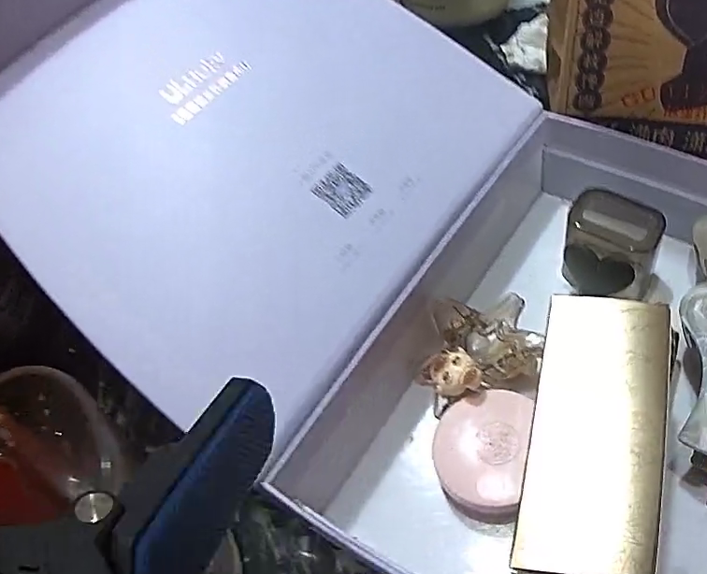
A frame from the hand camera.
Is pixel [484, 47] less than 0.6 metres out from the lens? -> yes
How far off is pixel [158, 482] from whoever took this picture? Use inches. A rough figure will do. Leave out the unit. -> 3
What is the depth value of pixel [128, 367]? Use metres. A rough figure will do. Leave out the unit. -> 0.20
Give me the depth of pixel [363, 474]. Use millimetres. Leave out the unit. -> 238
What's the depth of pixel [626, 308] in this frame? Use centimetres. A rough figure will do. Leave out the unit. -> 18
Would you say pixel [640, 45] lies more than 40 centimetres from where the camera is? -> no
